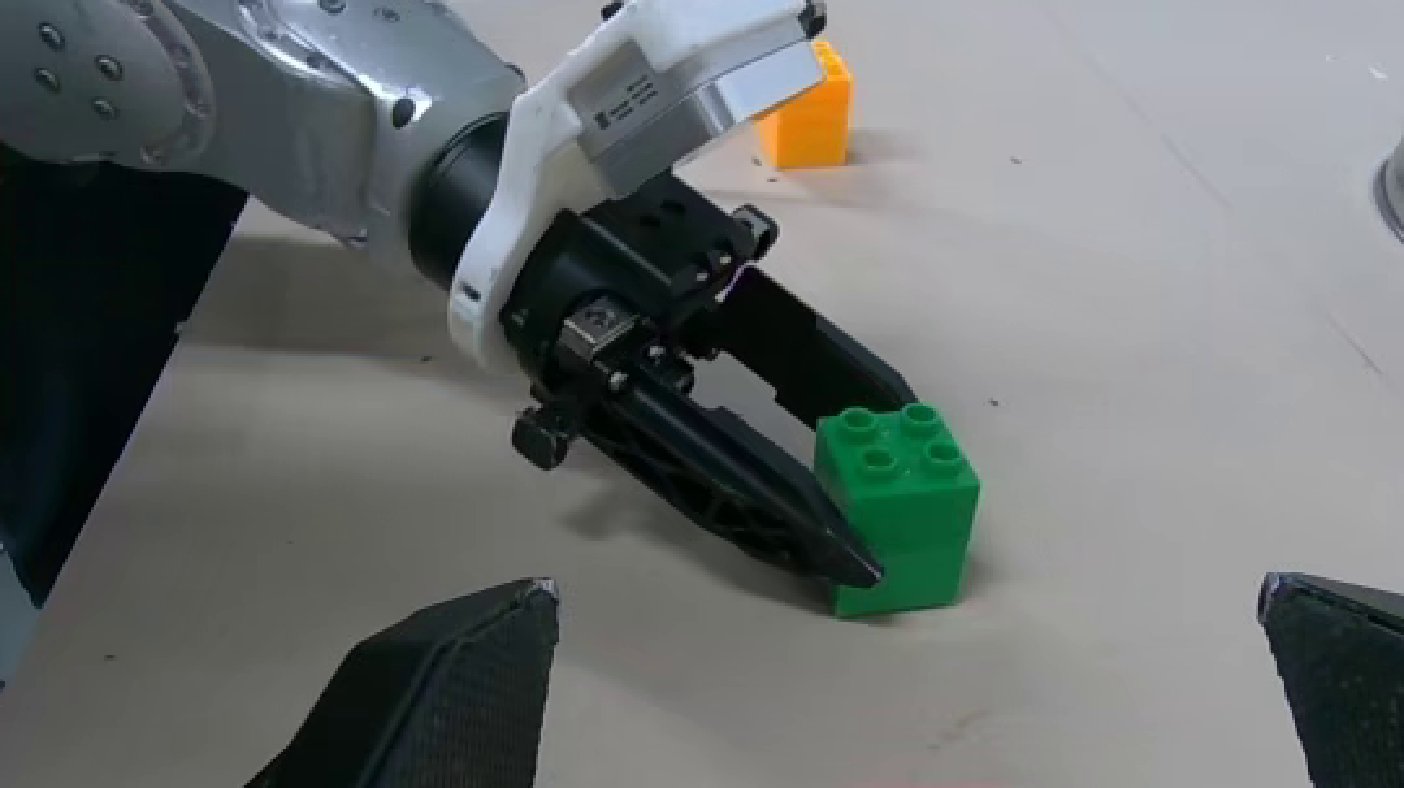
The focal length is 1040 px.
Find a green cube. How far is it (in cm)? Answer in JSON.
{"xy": [898, 474], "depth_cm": 23.3}
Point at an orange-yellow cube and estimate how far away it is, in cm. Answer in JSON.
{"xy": [802, 133], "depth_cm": 40.4}
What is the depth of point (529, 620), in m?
0.092
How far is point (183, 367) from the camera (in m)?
0.295
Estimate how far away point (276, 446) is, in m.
0.274
